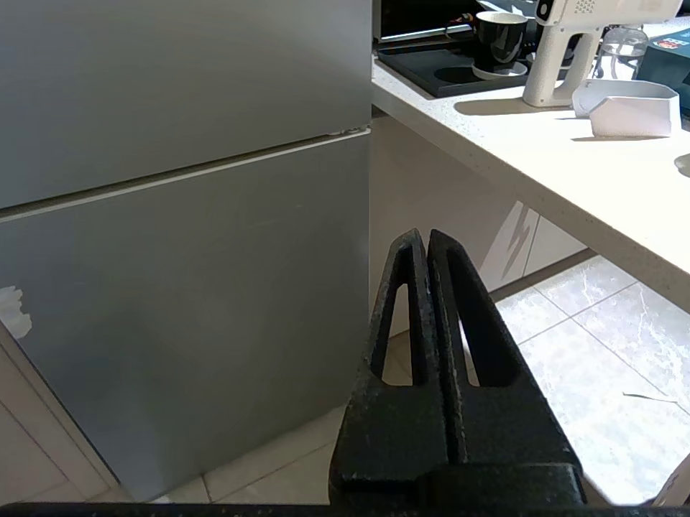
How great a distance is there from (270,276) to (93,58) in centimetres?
45.0

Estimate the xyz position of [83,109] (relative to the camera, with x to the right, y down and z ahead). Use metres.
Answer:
(-0.323, -0.185, 0.605)

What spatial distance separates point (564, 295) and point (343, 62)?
4.057ft

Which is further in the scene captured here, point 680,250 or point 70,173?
point 70,173

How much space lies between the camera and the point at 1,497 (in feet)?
3.199

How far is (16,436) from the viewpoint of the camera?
3.038 ft

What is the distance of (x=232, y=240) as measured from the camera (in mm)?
816

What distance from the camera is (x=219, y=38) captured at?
2.060 feet

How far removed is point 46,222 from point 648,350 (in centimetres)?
159.5

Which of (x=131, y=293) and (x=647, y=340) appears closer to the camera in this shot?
(x=131, y=293)

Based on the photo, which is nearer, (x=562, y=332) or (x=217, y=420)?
(x=217, y=420)

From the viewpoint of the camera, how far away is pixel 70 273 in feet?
2.354

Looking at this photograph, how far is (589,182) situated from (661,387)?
3.596 ft

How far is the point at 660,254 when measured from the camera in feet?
1.446

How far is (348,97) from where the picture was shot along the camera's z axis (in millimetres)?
765

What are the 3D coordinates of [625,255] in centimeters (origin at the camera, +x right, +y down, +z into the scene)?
(29.9, -0.4, 46.9)

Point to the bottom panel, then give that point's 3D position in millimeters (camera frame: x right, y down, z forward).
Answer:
(175, 287), at (-285, 49, 816)

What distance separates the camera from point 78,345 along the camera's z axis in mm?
790
